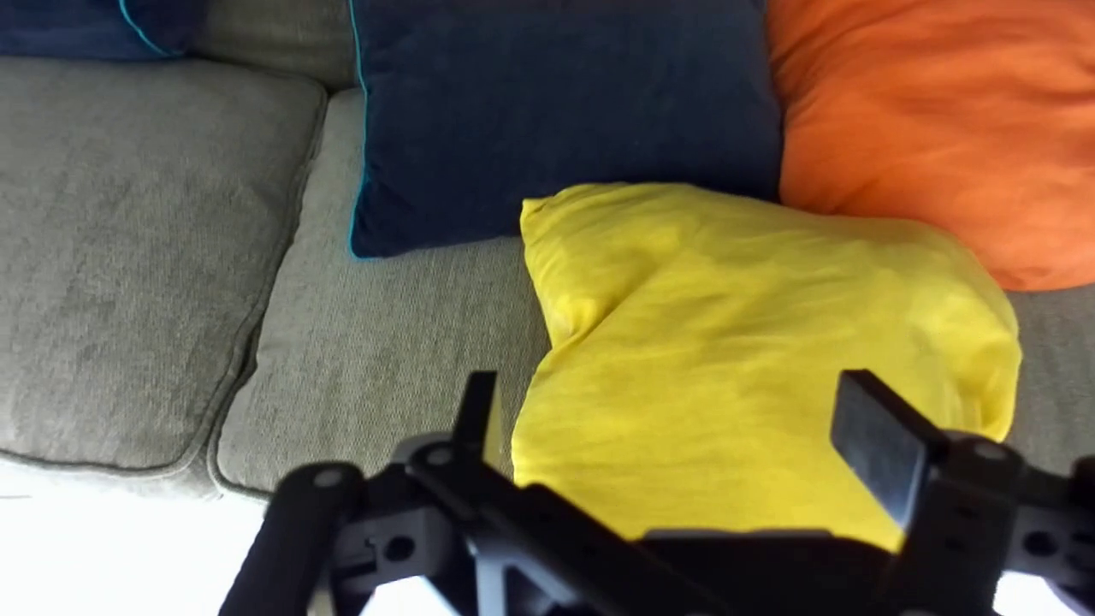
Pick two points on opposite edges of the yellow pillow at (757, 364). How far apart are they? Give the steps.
Actual span: about 34.6 cm
Edge pixels: (547, 356), (1016, 376)
Span in pixels = sqrt((1016 - 547)^2 + (376 - 356)^2) = 469 px
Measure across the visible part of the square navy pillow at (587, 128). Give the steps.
Actual span: about 37.3 cm
Edge pixels: (365, 128), (780, 128)
Span in pixels = 780 - 365 = 415 px
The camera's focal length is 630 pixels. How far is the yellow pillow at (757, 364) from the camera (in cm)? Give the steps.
Depth = focal length * actual span / span in pixels = 630 * 34.6 / 469 = 46.5 cm
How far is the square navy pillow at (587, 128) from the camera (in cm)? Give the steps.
Depth = focal length * actual span / span in pixels = 630 * 37.3 / 415 = 56.6 cm
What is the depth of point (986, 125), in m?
0.534
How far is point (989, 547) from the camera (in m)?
0.085
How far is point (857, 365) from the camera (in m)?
0.404
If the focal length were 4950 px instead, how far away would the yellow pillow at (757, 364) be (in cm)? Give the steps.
Depth = focal length * actual span / span in pixels = 4950 * 34.6 / 469 = 365.2 cm
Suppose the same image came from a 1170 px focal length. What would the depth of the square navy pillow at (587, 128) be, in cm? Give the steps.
Depth = focal length * actual span / span in pixels = 1170 * 37.3 / 415 = 105.2 cm
